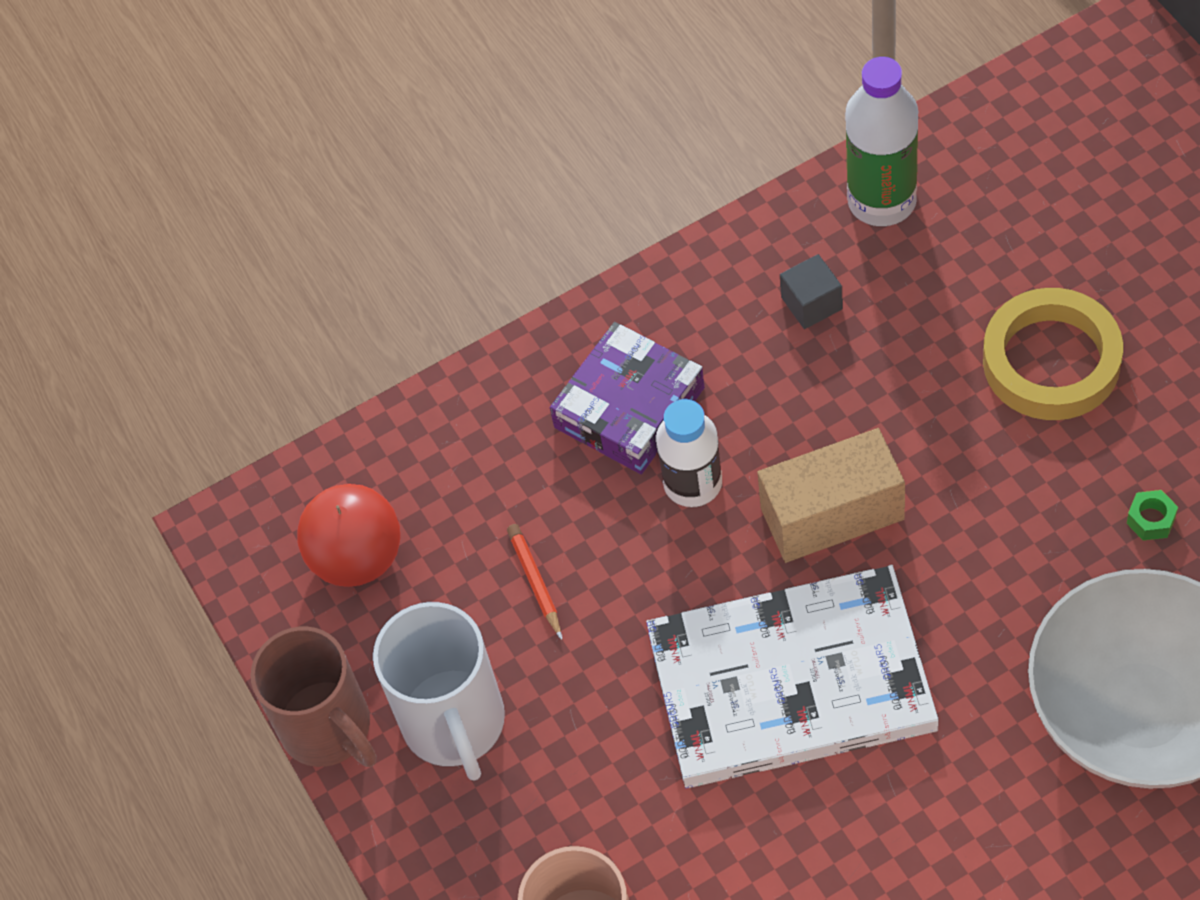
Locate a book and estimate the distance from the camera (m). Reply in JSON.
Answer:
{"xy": [791, 676], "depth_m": 1.839}

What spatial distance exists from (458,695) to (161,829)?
1.164 metres

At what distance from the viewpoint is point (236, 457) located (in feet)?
10.021

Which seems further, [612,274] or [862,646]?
[612,274]

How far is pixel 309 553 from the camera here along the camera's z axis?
189.1 centimetres

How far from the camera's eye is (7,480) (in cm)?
307.1

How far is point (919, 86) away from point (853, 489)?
4.815ft

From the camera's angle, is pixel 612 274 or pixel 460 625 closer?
pixel 460 625

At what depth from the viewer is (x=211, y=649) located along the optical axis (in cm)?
292.9

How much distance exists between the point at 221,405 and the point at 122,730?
1.434 ft

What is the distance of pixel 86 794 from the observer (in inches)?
112.36

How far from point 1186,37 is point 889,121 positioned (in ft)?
1.094

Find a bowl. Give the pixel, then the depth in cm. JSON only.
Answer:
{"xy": [1124, 677], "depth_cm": 183.0}

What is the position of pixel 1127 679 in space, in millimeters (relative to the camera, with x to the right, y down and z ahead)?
(384, 167, 1829)

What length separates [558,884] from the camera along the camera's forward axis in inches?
69.67

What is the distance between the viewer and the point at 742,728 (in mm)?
1822

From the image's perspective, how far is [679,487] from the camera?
191.5 cm

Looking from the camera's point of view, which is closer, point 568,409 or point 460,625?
point 460,625

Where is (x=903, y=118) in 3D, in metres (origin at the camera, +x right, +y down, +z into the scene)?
(0.235, -0.256, 1.944)
